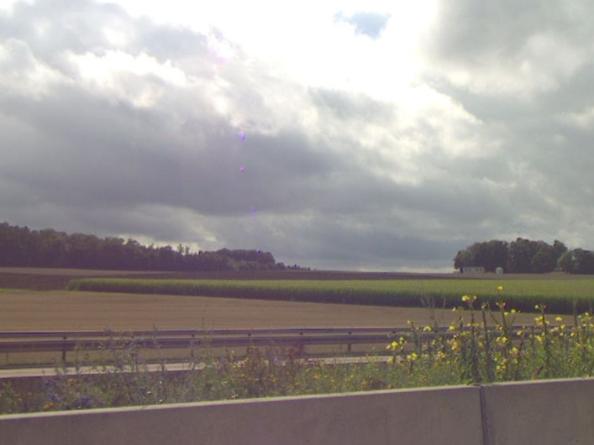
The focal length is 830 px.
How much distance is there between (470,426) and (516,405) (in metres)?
0.48

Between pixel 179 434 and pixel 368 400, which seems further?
pixel 368 400

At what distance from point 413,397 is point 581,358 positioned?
2188mm

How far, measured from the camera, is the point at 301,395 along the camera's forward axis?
16.2 feet

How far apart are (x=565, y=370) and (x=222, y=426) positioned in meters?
3.89

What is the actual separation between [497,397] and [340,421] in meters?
1.39

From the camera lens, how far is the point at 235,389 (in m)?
5.57

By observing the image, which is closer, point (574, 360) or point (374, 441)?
point (374, 441)

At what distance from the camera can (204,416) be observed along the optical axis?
455 centimetres

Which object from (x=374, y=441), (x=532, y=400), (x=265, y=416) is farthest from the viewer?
(x=532, y=400)

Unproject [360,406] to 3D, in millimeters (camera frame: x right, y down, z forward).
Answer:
(404, 1119, 5174)

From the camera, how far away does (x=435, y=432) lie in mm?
5482

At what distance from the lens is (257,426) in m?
4.73

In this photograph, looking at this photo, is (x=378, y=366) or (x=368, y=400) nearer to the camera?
(x=368, y=400)

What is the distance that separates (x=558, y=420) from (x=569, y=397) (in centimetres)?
22

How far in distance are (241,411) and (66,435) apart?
1028 millimetres

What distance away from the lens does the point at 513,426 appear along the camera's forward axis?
5.92 m

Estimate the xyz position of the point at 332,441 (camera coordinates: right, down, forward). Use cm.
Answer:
(21, 129, 500)

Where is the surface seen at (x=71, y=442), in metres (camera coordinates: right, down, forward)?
(-1.14, 1.07, 4.09)

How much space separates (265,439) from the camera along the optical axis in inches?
187

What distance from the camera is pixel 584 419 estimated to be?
6307 millimetres

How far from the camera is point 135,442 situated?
14.1 ft

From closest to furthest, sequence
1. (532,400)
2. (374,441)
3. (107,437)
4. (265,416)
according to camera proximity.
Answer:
(107,437) → (265,416) → (374,441) → (532,400)
